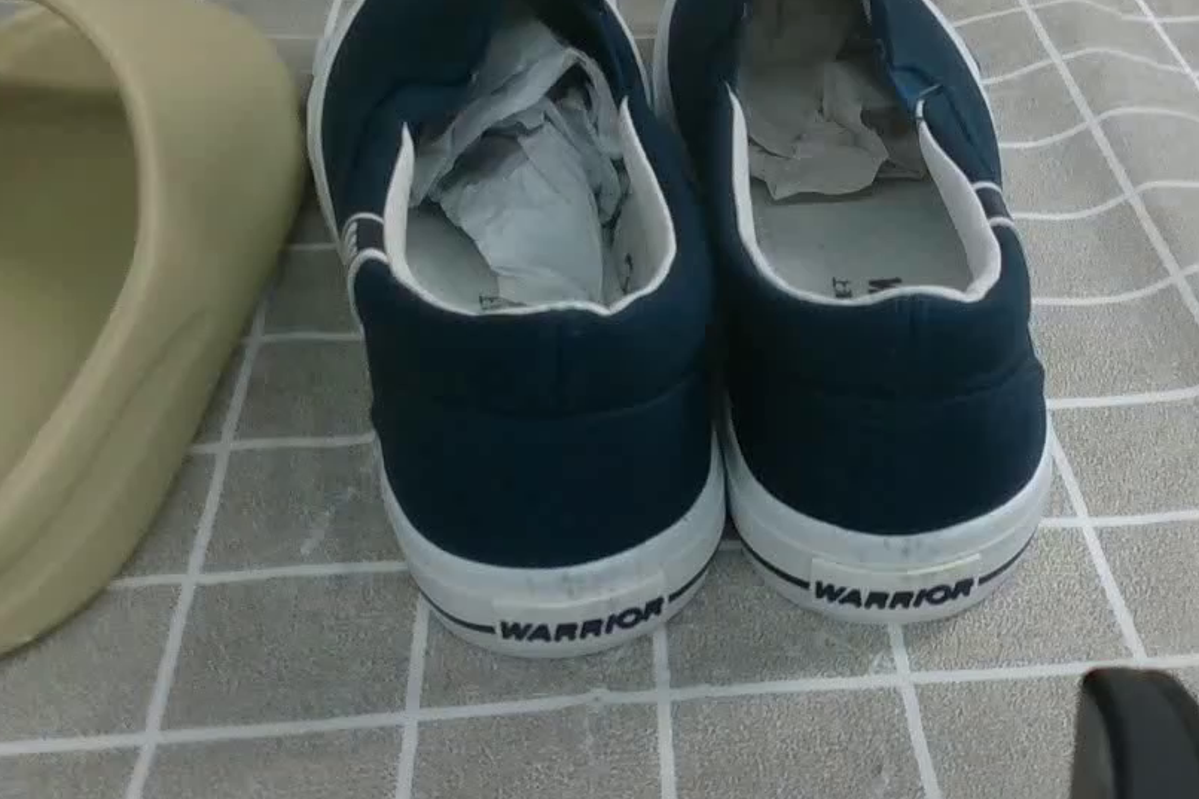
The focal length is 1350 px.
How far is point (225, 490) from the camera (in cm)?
31.2
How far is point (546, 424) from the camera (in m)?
0.24
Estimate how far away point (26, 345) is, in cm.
32.5
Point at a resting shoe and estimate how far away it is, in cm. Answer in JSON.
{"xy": [509, 213], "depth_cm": 30.1}
